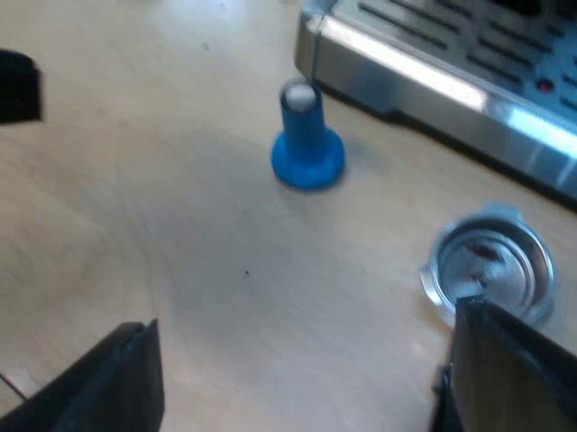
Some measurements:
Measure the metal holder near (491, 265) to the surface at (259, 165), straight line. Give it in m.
That's roughly 0.173 m.
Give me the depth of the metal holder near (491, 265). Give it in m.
Looks like 0.295 m.
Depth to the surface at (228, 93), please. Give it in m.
0.417 m or so.
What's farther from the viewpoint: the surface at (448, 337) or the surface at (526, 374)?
I think the surface at (448, 337).
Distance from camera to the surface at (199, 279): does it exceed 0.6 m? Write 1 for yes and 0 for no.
0
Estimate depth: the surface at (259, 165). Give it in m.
0.388 m or so.
